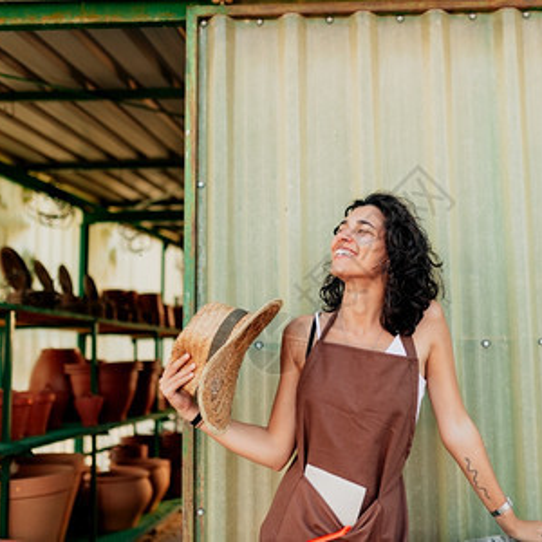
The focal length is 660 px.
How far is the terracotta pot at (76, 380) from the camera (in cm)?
403.1
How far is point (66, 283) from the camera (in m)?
4.463
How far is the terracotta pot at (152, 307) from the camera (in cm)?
563.7
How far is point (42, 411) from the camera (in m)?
3.543
